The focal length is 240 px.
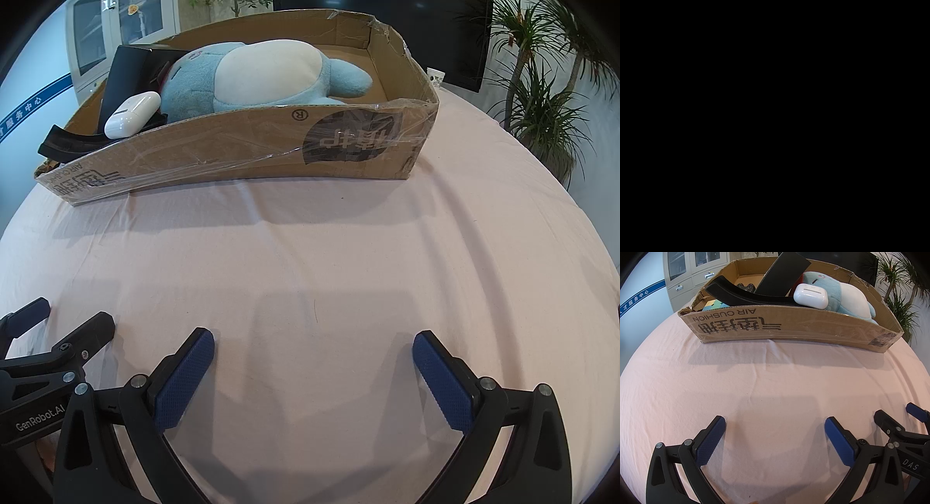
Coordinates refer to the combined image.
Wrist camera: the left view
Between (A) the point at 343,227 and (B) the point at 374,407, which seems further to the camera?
(A) the point at 343,227

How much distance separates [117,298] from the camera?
13.7 cm

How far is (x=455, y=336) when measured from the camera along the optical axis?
12.1cm

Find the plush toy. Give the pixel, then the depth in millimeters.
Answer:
[267, 73], 139 millimeters

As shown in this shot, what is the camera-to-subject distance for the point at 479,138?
12.34 inches

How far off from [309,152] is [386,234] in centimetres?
8.3

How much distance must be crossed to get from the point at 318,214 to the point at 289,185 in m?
0.043

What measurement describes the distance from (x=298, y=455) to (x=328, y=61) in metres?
0.289

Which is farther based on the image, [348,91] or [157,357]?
[348,91]

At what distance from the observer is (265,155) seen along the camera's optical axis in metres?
0.168

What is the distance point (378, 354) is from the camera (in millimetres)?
119

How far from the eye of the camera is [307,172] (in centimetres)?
19.5

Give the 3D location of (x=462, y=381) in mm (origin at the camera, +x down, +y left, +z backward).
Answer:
(43, -56, -67)

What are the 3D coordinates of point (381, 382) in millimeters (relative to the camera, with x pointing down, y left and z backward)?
(61, -37, -110)

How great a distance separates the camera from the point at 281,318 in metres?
0.132

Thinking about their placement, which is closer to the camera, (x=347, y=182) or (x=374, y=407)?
(x=374, y=407)

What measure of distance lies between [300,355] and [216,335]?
48 mm

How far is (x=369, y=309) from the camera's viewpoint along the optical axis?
0.134 m
